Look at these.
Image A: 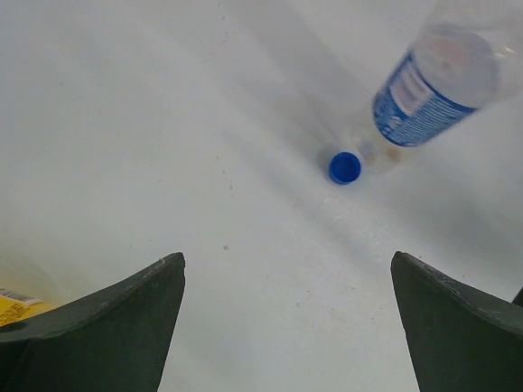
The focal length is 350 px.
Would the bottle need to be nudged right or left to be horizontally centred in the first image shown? Left.
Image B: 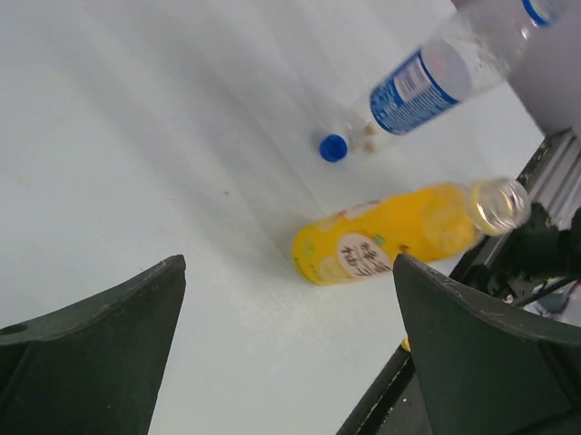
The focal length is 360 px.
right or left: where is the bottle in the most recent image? Right.
